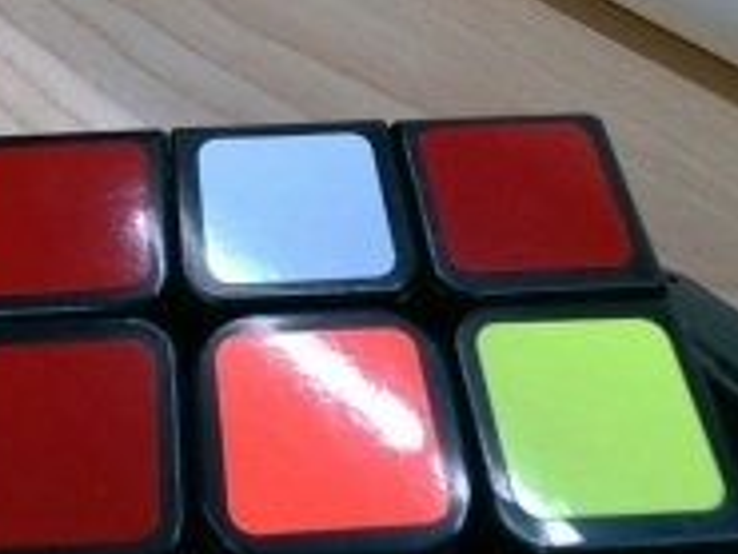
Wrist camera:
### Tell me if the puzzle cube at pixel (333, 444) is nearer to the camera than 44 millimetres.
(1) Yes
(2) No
2

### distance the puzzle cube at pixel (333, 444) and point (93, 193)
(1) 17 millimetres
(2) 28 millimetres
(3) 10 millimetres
2

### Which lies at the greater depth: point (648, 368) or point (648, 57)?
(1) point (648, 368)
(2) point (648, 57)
2

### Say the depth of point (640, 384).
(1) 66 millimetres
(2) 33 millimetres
1

